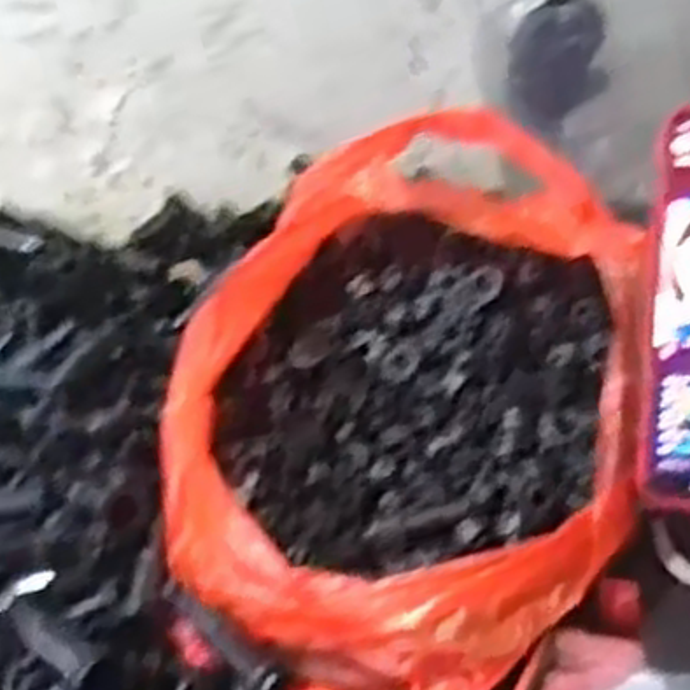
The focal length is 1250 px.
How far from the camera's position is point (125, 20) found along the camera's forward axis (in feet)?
2.56

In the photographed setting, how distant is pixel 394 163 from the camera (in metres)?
0.59

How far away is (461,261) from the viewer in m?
0.61

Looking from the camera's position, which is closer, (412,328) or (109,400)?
(412,328)

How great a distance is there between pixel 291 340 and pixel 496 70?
0.22 m

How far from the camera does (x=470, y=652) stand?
49.9 cm

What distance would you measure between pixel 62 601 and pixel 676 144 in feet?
1.09

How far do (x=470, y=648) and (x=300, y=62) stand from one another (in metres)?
0.43

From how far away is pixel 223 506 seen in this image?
1.773 ft

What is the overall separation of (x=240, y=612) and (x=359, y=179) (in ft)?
0.67

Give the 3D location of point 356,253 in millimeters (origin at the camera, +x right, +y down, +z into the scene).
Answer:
(6, -46, 635)

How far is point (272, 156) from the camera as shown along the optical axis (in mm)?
829

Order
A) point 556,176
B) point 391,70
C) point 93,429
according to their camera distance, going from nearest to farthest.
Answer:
point 556,176 → point 93,429 → point 391,70

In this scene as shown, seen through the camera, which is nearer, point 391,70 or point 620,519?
point 620,519

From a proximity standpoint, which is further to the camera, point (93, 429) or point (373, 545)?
point (93, 429)

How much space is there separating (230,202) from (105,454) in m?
0.25

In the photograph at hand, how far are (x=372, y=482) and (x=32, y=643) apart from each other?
0.542ft

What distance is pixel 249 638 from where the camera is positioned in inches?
21.29

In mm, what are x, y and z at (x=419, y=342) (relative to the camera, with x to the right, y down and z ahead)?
(36, -1, 607)

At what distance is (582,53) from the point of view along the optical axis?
0.68 metres

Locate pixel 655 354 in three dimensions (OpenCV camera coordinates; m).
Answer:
(0.128, 0.004, 0.510)

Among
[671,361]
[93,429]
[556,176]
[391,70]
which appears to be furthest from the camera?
[391,70]

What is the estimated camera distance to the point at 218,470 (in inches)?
21.82
